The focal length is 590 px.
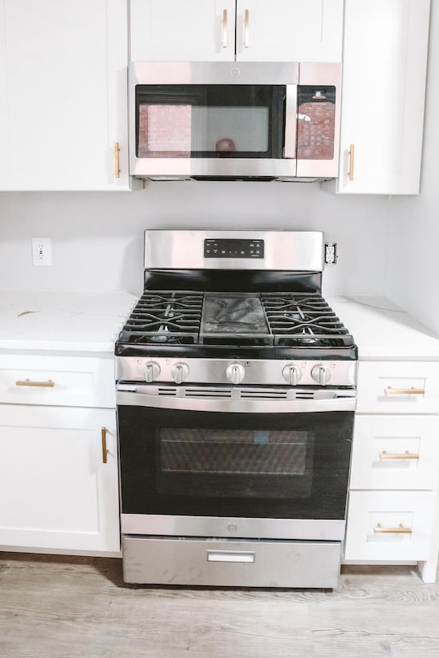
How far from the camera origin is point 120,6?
1.94m

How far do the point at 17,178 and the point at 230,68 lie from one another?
2.77 ft

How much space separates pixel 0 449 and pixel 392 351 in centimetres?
132

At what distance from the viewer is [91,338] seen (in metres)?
1.85

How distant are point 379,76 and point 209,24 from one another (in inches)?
23.7

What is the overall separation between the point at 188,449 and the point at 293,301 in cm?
71

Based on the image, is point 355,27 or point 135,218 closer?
point 355,27

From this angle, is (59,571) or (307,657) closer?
(307,657)

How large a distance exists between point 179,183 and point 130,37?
59cm

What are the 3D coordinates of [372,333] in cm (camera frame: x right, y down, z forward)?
(50, 2, 194)

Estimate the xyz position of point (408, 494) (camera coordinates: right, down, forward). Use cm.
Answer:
(62, 55, 197)

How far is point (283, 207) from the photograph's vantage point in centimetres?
240

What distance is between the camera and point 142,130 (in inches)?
78.0

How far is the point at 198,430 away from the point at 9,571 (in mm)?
887

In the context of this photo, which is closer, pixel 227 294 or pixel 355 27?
pixel 355 27

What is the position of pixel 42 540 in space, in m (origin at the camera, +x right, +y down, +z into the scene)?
(-0.61, 0.73, 2.02)

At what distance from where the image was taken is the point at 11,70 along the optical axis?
2001mm

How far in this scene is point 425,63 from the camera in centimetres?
198

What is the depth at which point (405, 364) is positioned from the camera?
1.86 metres

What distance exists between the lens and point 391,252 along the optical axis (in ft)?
7.91

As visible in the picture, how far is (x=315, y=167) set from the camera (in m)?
2.00
